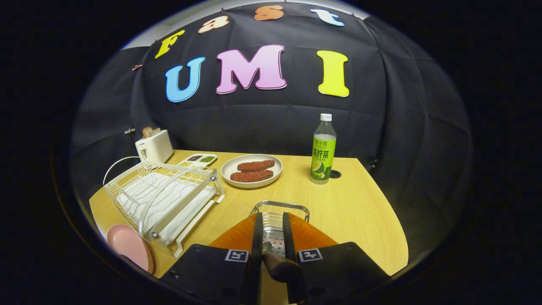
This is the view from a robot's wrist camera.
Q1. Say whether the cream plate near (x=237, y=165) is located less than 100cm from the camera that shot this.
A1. Yes.

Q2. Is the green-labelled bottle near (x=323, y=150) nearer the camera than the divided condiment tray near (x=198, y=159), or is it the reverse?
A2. green-labelled bottle

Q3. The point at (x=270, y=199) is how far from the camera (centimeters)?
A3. 32.2

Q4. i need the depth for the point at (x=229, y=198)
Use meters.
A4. 0.330

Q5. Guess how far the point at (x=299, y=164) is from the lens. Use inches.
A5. 19.5

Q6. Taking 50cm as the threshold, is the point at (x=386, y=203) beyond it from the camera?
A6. No.

